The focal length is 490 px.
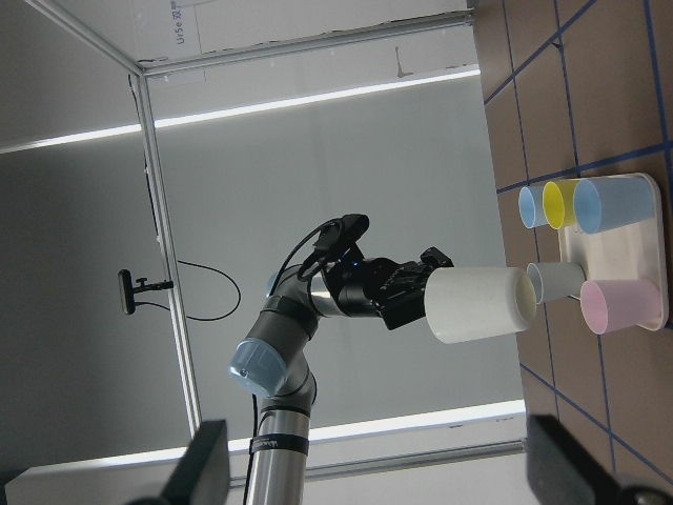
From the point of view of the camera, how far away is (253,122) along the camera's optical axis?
7.400 feet

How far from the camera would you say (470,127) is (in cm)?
220.1

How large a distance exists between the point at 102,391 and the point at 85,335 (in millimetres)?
297

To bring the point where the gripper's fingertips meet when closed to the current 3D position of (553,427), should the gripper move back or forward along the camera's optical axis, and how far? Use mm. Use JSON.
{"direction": "back", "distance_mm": 25}

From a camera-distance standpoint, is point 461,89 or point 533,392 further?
point 461,89

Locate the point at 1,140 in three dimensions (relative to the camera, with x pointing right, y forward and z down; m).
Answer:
(-1.650, 2.337, -0.527)

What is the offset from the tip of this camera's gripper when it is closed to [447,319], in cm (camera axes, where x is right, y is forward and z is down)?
(9.9, 35.0, 1.3)

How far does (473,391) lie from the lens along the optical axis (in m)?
2.262

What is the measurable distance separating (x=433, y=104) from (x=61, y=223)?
1867 mm

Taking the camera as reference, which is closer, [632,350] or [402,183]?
[632,350]

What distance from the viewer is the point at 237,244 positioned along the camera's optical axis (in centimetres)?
230.3

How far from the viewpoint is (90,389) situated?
2426 millimetres

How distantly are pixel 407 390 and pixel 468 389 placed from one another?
0.927 ft

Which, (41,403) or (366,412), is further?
(41,403)

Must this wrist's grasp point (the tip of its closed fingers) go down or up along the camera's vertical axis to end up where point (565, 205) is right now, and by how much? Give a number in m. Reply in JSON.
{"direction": "up", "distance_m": 0.127}

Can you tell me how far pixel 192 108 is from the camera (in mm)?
2271

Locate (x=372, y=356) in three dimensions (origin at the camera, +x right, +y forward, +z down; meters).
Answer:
(0.141, 2.278, 0.500)

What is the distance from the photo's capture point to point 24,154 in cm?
234.5

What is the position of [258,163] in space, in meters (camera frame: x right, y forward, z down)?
(-0.394, 2.269, -0.400)

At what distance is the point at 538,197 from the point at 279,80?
166.1 centimetres

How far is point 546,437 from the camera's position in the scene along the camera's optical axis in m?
0.134

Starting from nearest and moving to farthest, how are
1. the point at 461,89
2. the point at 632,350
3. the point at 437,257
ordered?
the point at 437,257, the point at 632,350, the point at 461,89

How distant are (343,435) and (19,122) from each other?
2.151 m

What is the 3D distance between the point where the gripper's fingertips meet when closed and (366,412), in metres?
2.259

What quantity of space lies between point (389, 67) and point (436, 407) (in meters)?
1.581

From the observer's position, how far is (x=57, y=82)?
7.513 feet

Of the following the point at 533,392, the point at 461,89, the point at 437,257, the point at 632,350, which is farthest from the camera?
the point at 461,89
